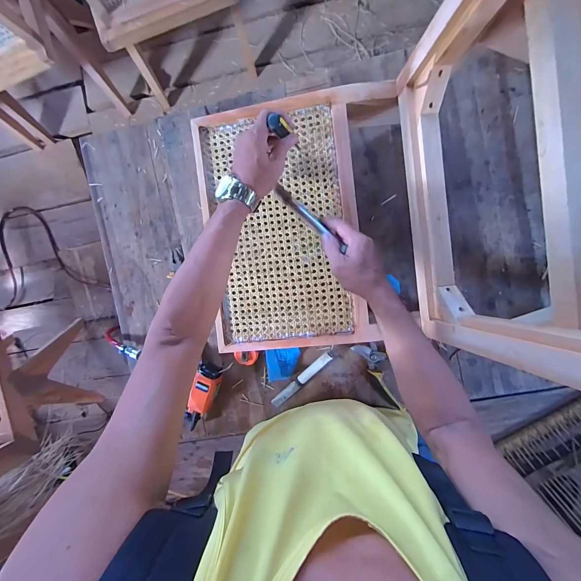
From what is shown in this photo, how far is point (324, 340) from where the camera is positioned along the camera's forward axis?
566 millimetres

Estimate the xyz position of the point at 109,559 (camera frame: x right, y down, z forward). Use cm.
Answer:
(-11.1, 16.5, 17.3)

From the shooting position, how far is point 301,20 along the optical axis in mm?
1310

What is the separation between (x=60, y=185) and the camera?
1564 mm

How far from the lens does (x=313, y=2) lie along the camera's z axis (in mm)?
1297

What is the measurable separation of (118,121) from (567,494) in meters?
2.793

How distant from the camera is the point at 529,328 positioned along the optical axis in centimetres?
34.9

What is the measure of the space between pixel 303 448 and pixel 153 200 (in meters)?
0.660

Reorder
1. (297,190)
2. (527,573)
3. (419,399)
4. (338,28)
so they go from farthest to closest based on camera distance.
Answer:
(338,28) > (297,190) > (419,399) > (527,573)

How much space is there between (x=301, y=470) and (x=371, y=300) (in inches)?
9.56

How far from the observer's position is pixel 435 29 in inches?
15.70

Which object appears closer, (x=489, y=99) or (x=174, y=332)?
(x=174, y=332)

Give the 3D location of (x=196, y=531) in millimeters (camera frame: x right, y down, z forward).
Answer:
(-70, 179, 210)

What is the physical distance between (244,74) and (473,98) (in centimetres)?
113.8

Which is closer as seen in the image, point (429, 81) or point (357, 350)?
point (429, 81)

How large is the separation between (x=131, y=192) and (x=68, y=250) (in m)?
1.137

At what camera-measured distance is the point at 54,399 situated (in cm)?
127.7

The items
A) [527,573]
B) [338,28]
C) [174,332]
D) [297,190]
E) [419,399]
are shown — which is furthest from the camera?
[338,28]

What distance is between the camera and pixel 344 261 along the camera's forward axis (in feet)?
1.401

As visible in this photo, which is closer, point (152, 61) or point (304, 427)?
point (304, 427)

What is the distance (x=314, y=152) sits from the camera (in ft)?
1.801

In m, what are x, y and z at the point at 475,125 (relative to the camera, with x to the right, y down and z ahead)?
(0.403, -0.360, 0.618)

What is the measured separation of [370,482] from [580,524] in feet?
5.855
